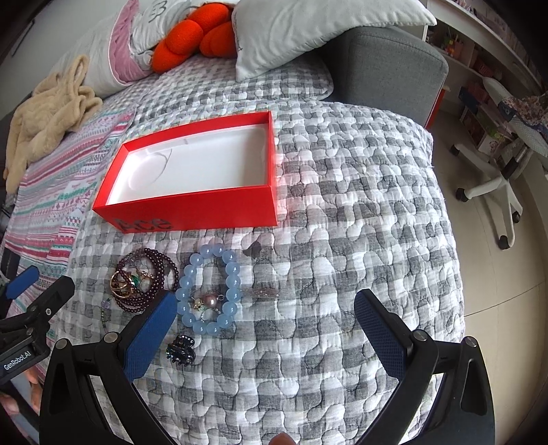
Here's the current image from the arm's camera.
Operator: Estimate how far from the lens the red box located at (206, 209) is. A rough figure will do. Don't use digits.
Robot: One hundred sixty-one millimetres
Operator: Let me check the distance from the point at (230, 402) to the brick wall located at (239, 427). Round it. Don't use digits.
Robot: Not in frame
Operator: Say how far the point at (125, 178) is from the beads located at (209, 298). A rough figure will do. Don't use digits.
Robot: One hundred sixty-four millimetres
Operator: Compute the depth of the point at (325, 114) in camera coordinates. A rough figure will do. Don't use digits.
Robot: Two hundred fifty-one millimetres
